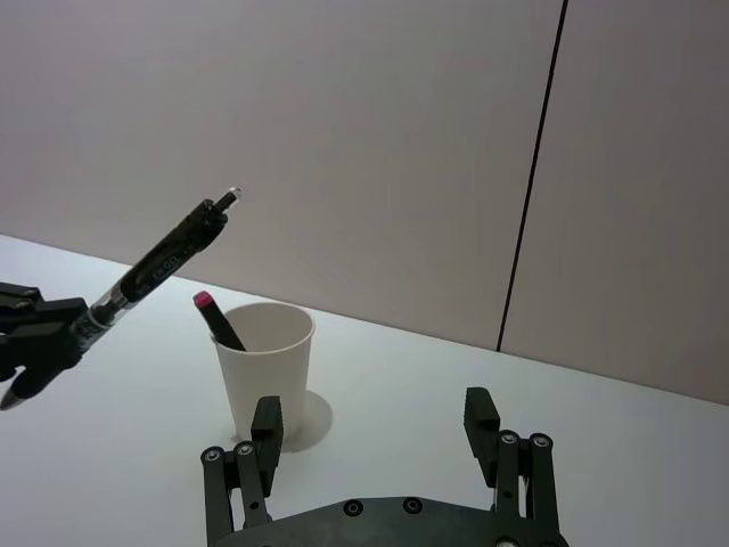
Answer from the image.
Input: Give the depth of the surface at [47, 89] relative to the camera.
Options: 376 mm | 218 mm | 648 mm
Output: 648 mm
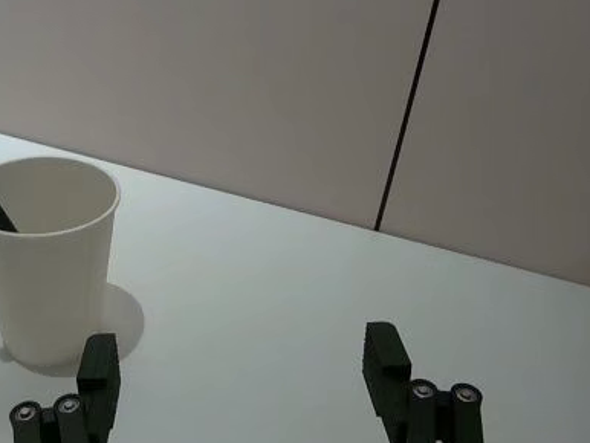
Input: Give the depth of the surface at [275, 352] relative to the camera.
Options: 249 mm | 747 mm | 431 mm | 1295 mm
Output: 431 mm
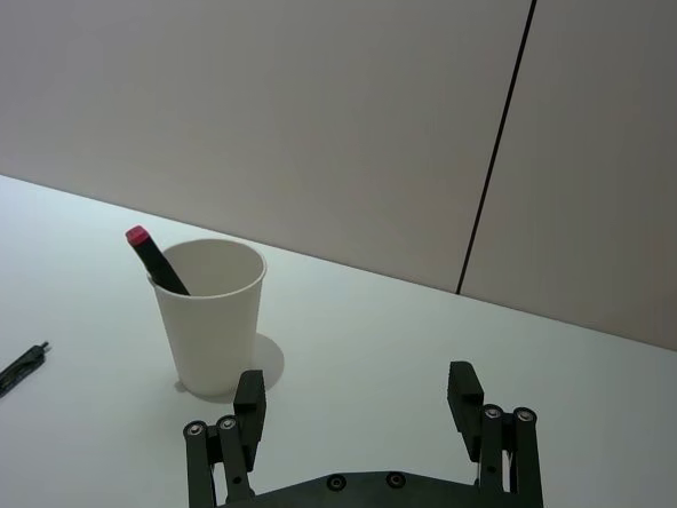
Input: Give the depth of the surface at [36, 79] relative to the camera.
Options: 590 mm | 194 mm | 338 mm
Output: 590 mm
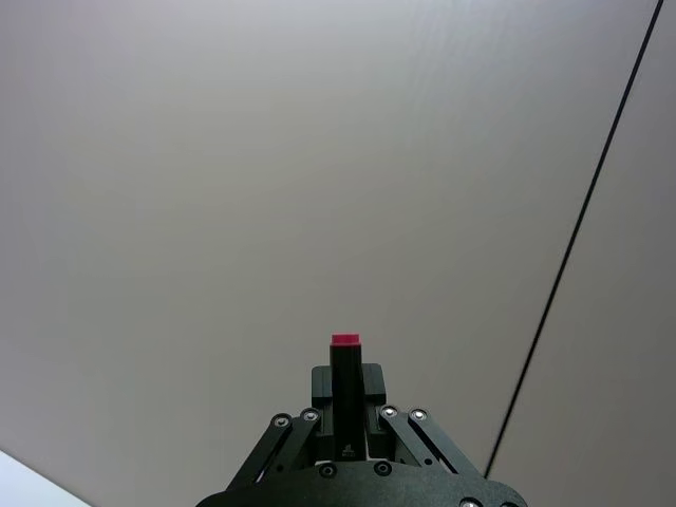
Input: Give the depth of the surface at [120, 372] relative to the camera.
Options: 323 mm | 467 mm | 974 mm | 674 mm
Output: 467 mm
